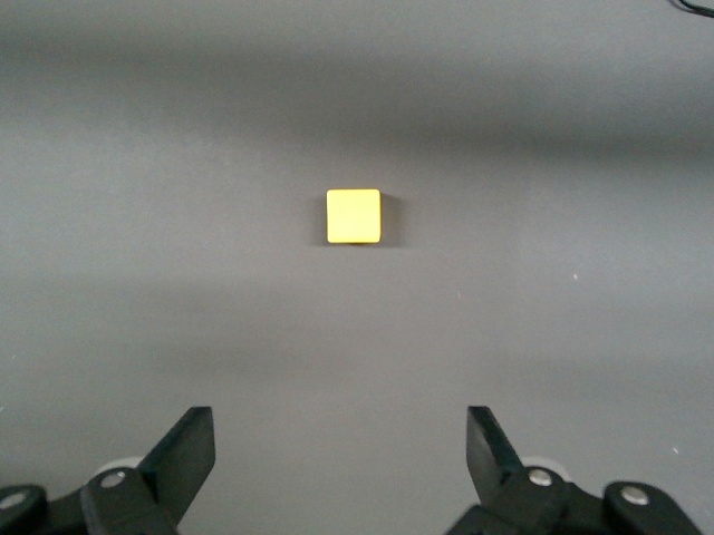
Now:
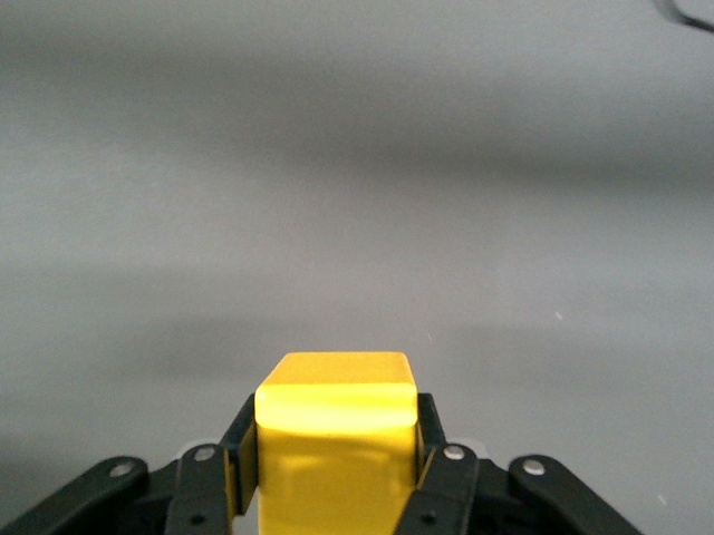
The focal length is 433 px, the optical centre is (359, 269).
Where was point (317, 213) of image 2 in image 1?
[360, 185]
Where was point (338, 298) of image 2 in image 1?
[377, 259]
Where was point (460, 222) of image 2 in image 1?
[484, 193]
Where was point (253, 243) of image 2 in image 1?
[305, 211]
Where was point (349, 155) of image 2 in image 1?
[388, 135]
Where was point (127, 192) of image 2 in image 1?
[202, 167]
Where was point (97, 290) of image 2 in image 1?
[176, 250]
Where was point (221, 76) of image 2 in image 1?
[281, 69]
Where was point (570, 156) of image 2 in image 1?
[585, 134]
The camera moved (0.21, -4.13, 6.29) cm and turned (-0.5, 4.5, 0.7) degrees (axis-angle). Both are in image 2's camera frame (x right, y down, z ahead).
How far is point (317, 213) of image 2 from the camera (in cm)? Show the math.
Same point in image 1: (360, 185)
Lens distortion: small
With the camera's turn undone = (360, 185) rotated by (0.5, -4.5, -0.7) degrees = (325, 181)
Disparity in y = 181 - 213 = -32 px
Pixels from centre = 181 - 269 = -88 px
Depth = (focal length × move down - pixels from centre × move ahead) / disparity = (433 × (-4.13) - (-88) × 6.29) / (-32) = (-1788.29 - (-553.52)) / (-32) = -1234.77 / (-32) = 38.6 cm
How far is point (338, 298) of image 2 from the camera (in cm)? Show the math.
Same point in image 1: (377, 259)
Lens distortion: small
With the camera's turn undone = (377, 259) rotated by (0.5, -4.5, -0.7) degrees = (343, 255)
Disparity in y = 255 - 298 = -43 px
Pixels from centre = 255 - 269 = -14 px
Depth = (focal length × move down - pixels from centre × move ahead) / disparity = (433 × (-4.13) - (-14) × 6.29) / (-43) = (-1788.29 - (-88.06)) / (-43) = -1700.23 / (-43) = 39.5 cm
